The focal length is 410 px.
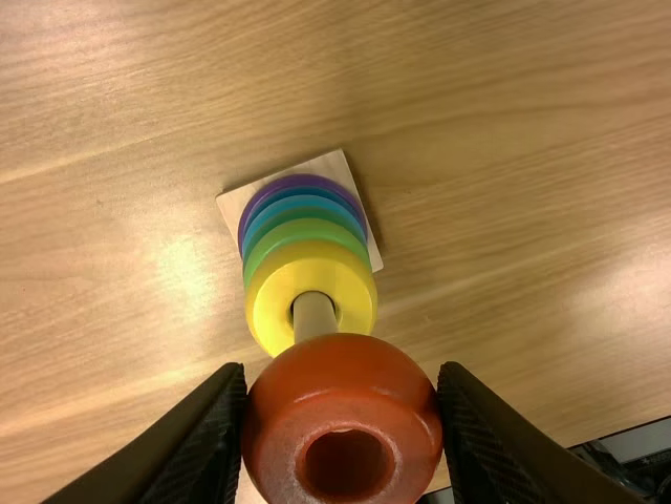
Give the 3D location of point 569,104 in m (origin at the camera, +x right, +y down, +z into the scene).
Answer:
(0.158, -0.100, 0.278)

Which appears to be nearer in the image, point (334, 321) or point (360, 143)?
point (334, 321)

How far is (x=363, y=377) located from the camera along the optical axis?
0.08 m

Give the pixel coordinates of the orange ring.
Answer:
[344, 380]

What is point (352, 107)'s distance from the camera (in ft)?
0.86

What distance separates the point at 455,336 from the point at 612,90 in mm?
206

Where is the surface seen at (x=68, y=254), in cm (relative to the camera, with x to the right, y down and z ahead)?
(-17.7, 0.3, 26.6)

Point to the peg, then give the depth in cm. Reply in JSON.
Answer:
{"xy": [314, 318], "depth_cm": 12.8}

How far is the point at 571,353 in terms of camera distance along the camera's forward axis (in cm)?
33.6

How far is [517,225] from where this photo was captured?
11.75 inches

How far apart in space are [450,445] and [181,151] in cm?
24.4

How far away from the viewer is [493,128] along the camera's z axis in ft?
0.91

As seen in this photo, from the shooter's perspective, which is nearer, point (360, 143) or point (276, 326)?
point (276, 326)

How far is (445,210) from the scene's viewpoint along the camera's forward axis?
28.9cm

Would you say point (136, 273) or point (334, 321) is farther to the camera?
point (136, 273)

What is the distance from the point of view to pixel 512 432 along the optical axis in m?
0.06

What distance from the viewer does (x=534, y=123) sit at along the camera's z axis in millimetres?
279

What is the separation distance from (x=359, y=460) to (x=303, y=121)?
0.22 meters

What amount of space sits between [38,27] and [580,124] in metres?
0.34
